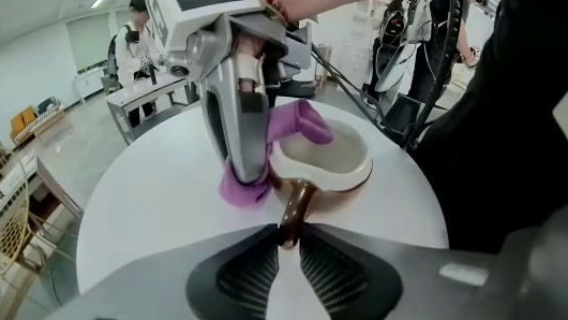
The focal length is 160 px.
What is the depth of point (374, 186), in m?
0.208
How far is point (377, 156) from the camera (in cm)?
25.5
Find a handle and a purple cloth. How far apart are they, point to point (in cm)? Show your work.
Handle: at (302, 190), depth ~ 11.1 cm
Purple cloth: at (293, 117), depth ~ 12.6 cm
Gap in the image plane ~ 5.4 cm
Depth gap = 12.6 - 11.1 = 1.5 cm
Distance = sqrt(gap in the image plane**2 + depth gap**2) = sqrt(5.4**2 + 1.5**2) = 5.6 cm
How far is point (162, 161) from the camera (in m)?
0.207
